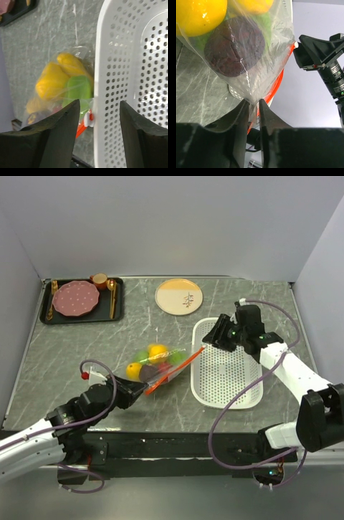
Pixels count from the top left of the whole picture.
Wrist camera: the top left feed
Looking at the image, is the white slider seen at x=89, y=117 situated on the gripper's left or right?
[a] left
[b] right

a

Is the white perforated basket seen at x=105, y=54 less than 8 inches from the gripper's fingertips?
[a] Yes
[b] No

a

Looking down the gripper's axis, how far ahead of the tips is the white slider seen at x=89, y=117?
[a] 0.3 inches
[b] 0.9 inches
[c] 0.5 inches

b

